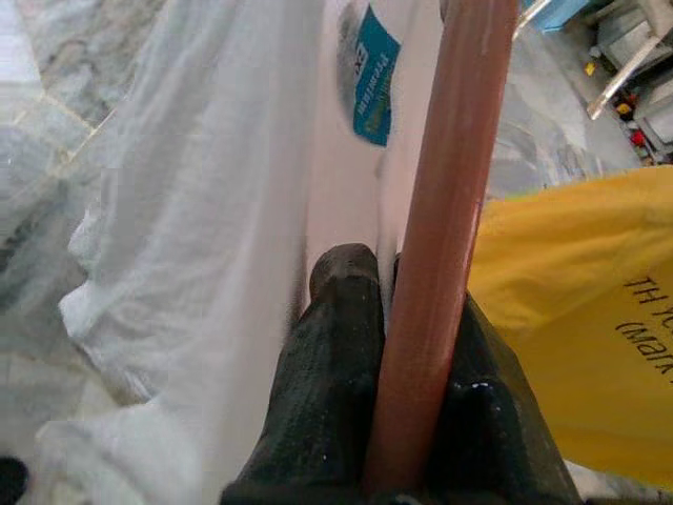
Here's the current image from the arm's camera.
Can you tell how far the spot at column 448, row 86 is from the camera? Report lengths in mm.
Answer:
about 61 mm
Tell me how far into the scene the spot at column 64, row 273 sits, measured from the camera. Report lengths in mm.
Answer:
about 670 mm
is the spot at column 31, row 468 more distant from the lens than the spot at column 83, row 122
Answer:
no
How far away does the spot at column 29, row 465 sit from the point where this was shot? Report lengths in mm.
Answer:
about 594 mm
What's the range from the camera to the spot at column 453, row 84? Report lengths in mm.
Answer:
about 61 mm
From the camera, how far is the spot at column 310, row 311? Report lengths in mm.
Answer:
about 71 mm
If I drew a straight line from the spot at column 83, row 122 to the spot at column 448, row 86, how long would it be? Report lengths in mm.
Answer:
about 845 mm
